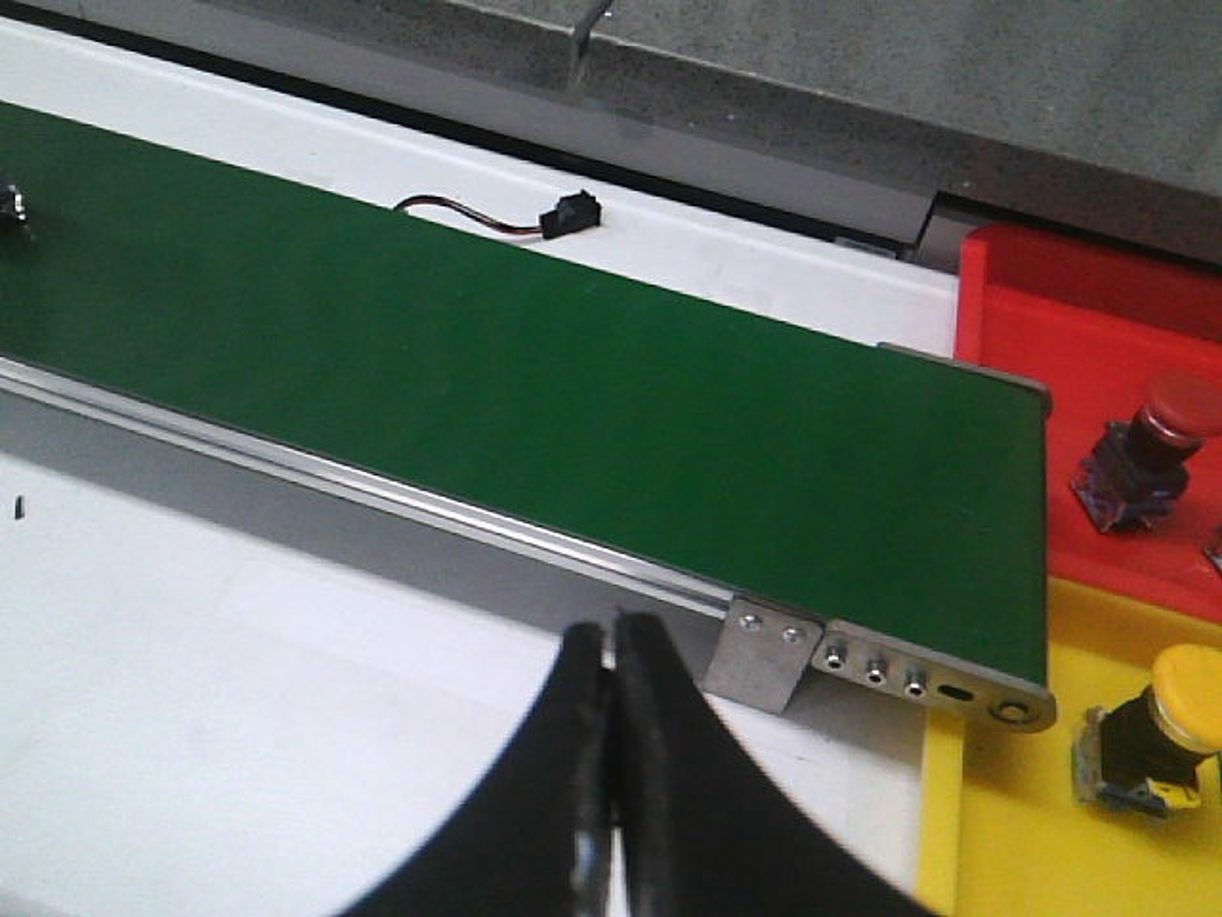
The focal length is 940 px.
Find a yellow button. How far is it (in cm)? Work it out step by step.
Position in the image: (1190, 667)
Endpoints: (1187, 644), (1187, 746)
Apparent size = 746 − 644 = 102 px
Physical size ≈ 3.4 cm
Distance = focal length × physical size ÷ apparent size = 940 × 3.4 ÷ 102 = 31.3 cm
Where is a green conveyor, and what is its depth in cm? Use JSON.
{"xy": [825, 476], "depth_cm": 37.3}
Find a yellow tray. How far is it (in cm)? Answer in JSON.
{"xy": [1012, 845], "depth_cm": 35.2}
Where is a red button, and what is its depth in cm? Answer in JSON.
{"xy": [1186, 400], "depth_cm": 40.9}
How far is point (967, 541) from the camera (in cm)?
35.8
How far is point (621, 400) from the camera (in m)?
0.389
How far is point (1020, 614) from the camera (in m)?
0.338
